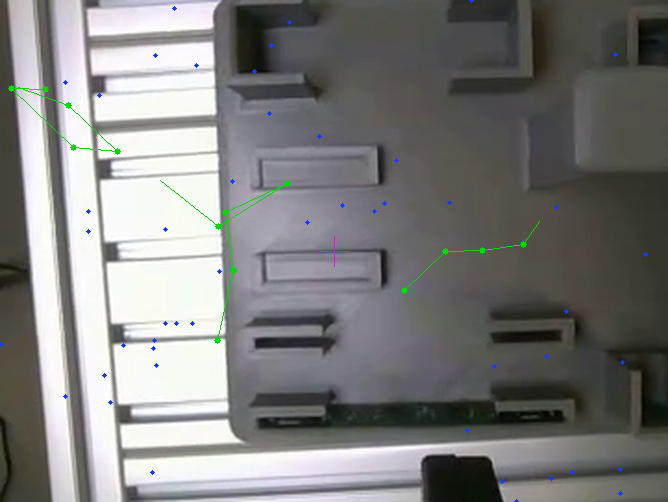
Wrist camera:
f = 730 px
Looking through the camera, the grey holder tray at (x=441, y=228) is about 33.4 centimetres away.
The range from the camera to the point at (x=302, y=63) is 33.8 centimetres.
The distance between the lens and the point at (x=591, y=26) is 32.3 centimetres.
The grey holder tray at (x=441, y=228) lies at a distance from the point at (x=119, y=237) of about 15.4 centimetres.
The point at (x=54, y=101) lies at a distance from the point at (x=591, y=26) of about 25.7 centimetres.
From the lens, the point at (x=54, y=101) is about 36.6 centimetres away.
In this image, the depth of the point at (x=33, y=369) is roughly 130.3 centimetres.
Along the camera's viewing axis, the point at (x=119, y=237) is 36.0 centimetres out.
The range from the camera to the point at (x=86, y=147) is 35.9 centimetres.
